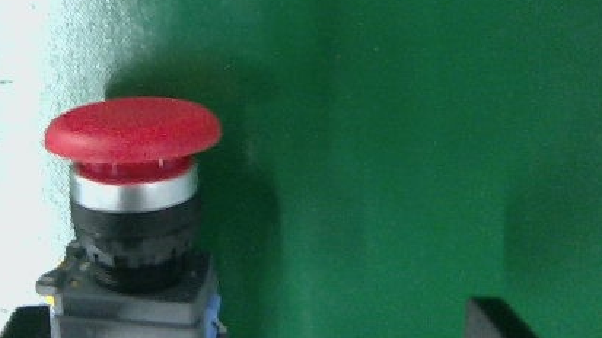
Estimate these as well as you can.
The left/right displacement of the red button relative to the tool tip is 1.2 in left.
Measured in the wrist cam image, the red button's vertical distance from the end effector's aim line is 1.8 in up.
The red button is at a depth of 5.7 in.
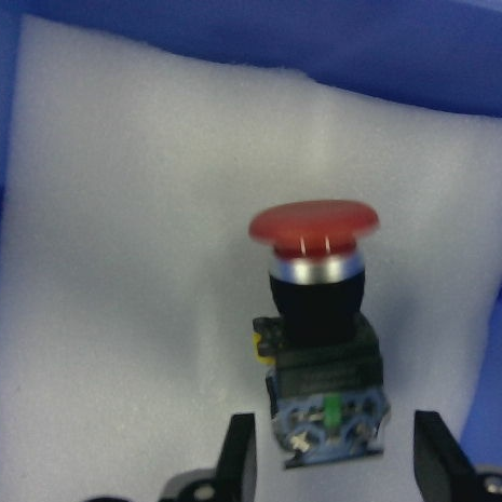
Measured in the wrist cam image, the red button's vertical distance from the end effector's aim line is 2.7 in up.
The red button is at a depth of 6.1 in.
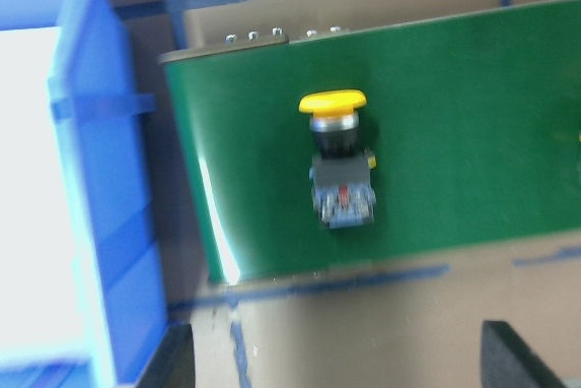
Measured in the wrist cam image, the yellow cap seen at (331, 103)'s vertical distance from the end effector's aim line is 3.2 in up.
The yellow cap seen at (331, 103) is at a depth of 10.9 in.
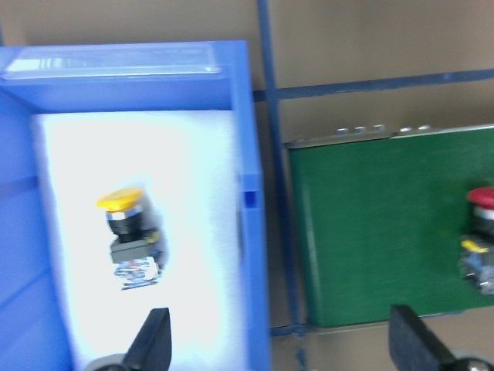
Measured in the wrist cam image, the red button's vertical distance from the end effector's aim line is 1.5 in up.
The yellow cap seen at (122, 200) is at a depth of 11.1 in.
